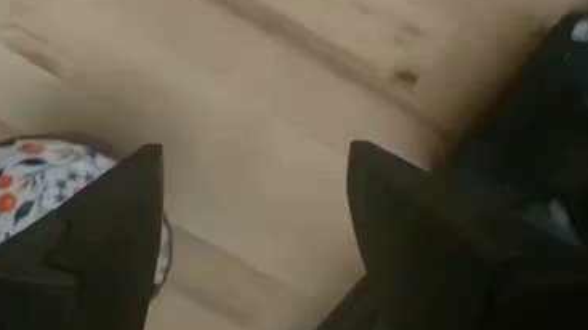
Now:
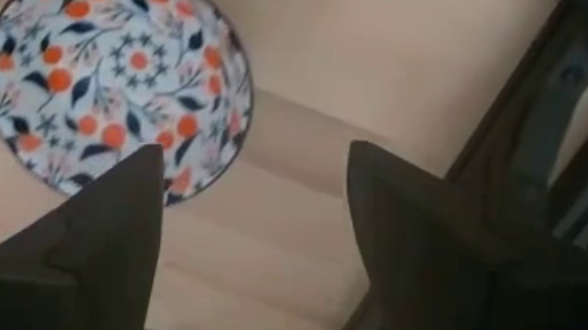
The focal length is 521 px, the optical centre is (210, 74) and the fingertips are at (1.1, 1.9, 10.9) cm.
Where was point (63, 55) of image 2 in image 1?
[13, 182]
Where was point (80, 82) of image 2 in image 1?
[24, 205]
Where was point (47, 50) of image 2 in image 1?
out of view
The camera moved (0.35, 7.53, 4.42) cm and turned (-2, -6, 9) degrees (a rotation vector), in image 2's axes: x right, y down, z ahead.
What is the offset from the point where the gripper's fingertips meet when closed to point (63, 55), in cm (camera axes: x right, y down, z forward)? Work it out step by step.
Match in image 1: (13, 182)
Lens distortion: small
Corrected for the turn = (13, 182) rotated by (2, 6, -9) degrees = (91, 184)
Disparity in y = 184 − 55 = 129 px
Pixels from centre = 184 − 74 = 110 px
Depth = (focal length × move down − pixels from centre × move ahead) ÷ disparity = (521 × 7.53 − 110 × 4.42) ÷ 129 = (3923.13 − 486.2) ÷ 129 = 3436.93 ÷ 129 = 26.6 cm
Right of the camera = (x − centre x) × depth ÷ focal length = (63 − 210) × 26.6 ÷ 521 = -7.5 cm
Down from the camera = (y − centre y) × depth ÷ focal length = (55 − 74) × 26.6 ÷ 521 = -1.0 cm
From the fingertips = (right, down, depth) − fingertips = (-7.5, -1.0, 26.6) − (1.1, 1.9, 10.9) = (-8.6, -2.9, 15.7) cm
If I closed now, would that point be between the fingertips? no
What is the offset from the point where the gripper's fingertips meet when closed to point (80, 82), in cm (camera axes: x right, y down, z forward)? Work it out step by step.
Match in image 1: (24, 205)
Lens distortion: small
Corrected for the turn = (24, 205) rotated by (2, 6, -9) degrees = (105, 205)
Disparity in y = 205 − 82 = 123 px
Pixels from centre = 205 − 74 = 131 px
Depth = (focal length × move down − pixels from centre × move ahead) ÷ disparity = (521 × 7.53 − 131 × 4.42) ÷ 123 = (3923.13 − 579.02) ÷ 123 = 3344.11 ÷ 123 = 27.2 cm
Right of the camera = (x − centre x) × depth ÷ focal length = (80 − 210) × 27.2 ÷ 521 = -6.8 cm
Down from the camera = (y − centre y) × depth ÷ focal length = (82 − 74) × 27.2 ÷ 521 = 0.4 cm
From the fingertips = (right, down, depth) − fingertips = (-6.8, 0.4, 27.2) − (1.1, 1.9, 10.9) = (-7.9, -1.5, 16.3) cm
If I closed now, would that point be between the fingertips? no
